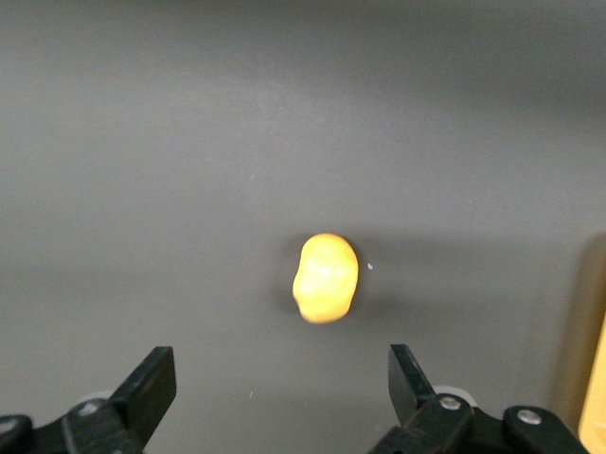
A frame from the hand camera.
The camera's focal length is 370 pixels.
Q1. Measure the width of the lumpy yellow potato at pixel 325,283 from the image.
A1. 6.1 centimetres

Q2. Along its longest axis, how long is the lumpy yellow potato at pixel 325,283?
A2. 9.5 centimetres

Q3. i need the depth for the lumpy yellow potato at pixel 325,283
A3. 36.9 centimetres

